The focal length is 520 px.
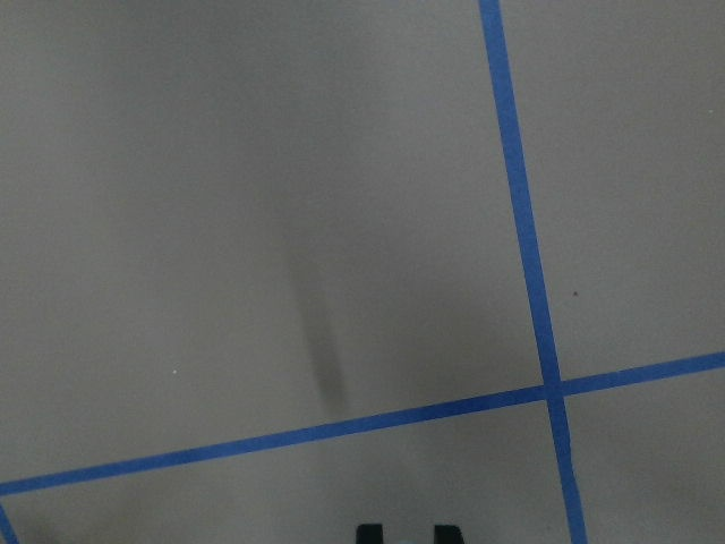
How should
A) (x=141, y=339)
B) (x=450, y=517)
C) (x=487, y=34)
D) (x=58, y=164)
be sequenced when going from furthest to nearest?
(x=450, y=517)
(x=141, y=339)
(x=58, y=164)
(x=487, y=34)

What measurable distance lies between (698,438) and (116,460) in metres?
0.350

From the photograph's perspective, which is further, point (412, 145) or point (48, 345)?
point (48, 345)

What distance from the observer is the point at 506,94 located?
0.252m

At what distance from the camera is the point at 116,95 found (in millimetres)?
265

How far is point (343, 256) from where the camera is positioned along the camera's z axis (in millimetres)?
281

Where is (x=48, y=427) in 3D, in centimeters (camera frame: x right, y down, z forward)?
(-19.7, 9.9, 32.6)

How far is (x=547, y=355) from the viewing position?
0.289 meters

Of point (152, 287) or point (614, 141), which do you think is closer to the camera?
point (614, 141)

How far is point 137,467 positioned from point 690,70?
0.377 metres

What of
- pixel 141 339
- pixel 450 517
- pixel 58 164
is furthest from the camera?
pixel 450 517

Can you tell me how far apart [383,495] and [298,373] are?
0.096 meters

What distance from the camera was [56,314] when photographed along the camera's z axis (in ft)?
0.992

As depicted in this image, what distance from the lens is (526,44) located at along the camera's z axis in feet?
0.804

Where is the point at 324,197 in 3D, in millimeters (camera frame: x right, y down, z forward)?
(-20, -38, 272)

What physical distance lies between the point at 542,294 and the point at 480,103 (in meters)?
0.104

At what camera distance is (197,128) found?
26.7cm

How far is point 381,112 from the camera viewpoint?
0.258m

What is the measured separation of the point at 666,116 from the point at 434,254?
0.423 feet

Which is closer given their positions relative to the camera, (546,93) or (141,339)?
(546,93)

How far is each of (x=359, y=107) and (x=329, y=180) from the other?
4.0cm

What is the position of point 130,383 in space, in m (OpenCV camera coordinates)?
(-0.139, 0.068, 0.312)

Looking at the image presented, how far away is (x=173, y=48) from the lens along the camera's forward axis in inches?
10.09
